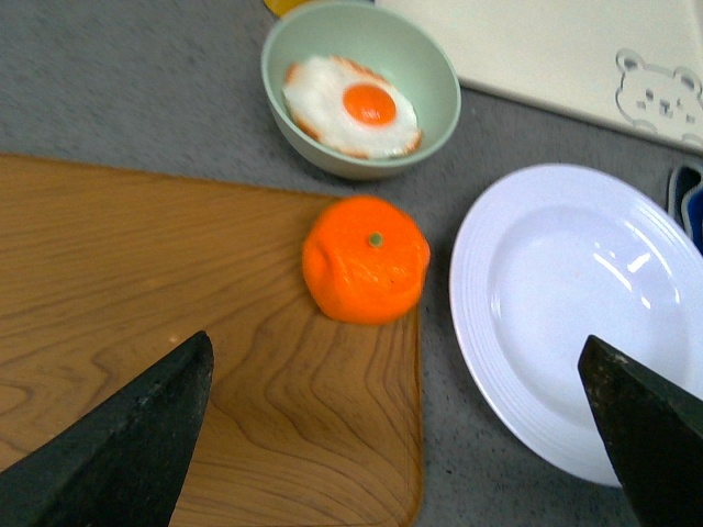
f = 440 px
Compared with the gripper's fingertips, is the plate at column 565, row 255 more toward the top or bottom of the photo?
top
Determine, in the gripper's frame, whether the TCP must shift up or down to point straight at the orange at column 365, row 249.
down
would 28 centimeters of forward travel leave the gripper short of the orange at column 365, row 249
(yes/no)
no
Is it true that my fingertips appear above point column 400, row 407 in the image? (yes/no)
yes
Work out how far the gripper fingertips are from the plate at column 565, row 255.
around 28 centimeters
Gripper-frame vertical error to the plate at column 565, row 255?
9 centimeters down
